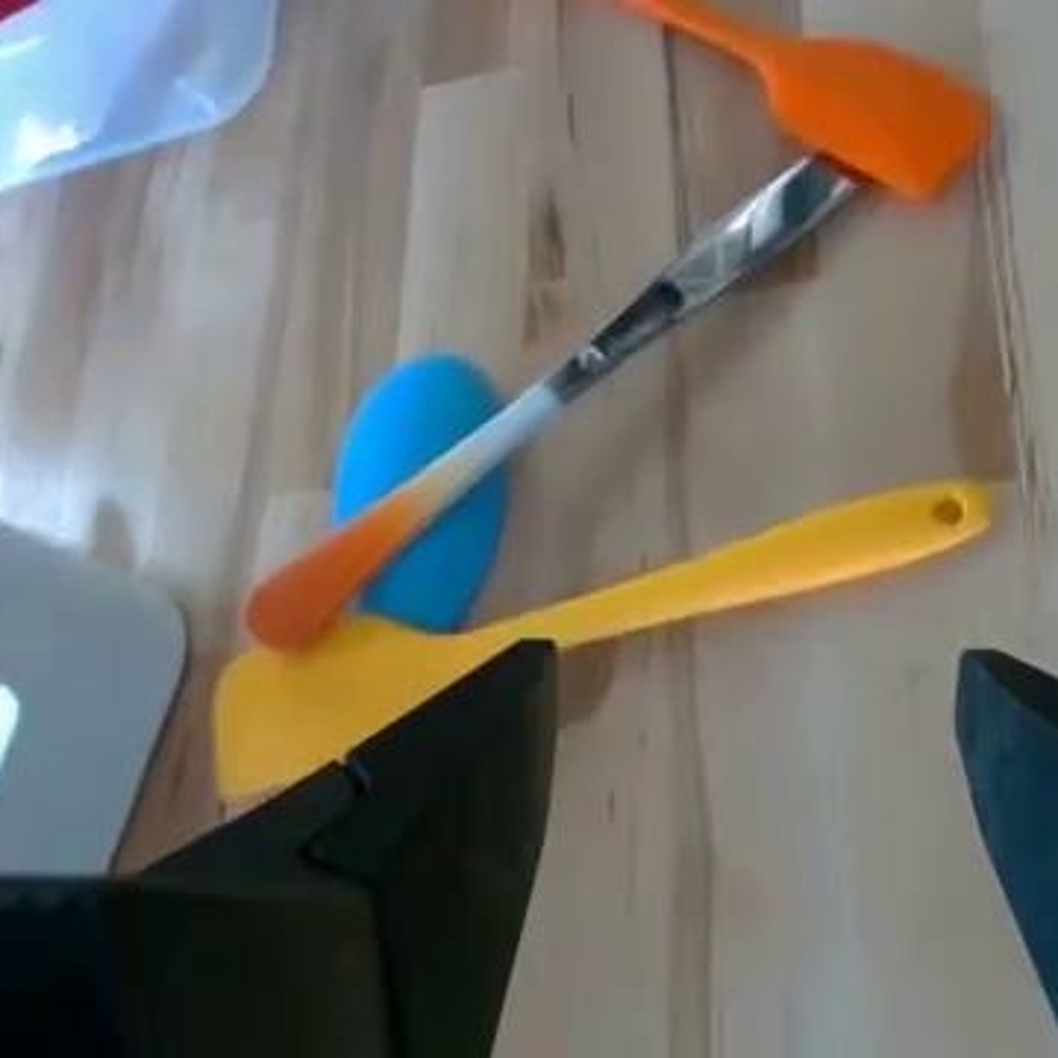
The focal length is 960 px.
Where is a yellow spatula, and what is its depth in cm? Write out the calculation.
Position in the image: (304, 703)
Edge pixels: (215, 734), (970, 483)
Size in pixels = √((970 − 215)² + (734 − 483)²) = 796 px
Physical size ≈ 20.4 cm
Depth = focal length × physical size ÷ size in pixels = 960 × 20.4 ÷ 796 = 24.6 cm
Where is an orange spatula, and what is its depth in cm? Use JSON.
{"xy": [874, 107], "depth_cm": 25.7}
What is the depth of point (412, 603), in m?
0.25
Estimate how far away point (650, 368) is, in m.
0.27
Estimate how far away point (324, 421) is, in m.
0.30
